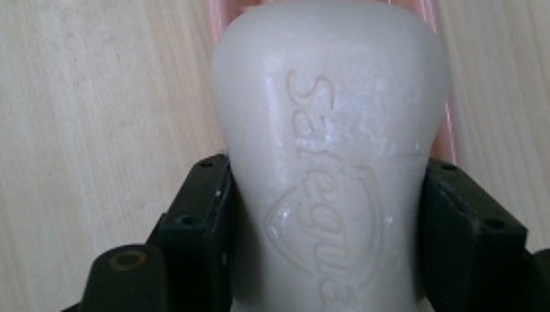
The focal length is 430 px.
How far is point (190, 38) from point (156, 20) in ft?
0.057

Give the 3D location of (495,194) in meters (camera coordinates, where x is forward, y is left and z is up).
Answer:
(0.190, -0.099, -0.017)

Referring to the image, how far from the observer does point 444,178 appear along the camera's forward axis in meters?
0.077

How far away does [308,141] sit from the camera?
0.222 ft

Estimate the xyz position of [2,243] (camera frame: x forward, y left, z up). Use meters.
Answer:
(0.190, 0.120, -0.039)

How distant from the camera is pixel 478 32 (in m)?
0.193

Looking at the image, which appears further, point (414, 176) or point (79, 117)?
point (79, 117)

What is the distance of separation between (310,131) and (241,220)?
2.0cm

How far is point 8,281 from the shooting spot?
0.189m

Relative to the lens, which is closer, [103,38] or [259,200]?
[259,200]

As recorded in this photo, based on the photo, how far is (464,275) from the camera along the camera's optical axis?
6.5cm

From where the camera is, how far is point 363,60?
0.222 feet

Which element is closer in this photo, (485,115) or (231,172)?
(231,172)

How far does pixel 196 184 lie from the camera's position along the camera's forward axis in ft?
0.259

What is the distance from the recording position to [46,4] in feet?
0.635

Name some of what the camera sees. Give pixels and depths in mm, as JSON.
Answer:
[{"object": "white soap bar", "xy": [332, 162], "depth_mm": 67}]

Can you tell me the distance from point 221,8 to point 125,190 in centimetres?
9.0
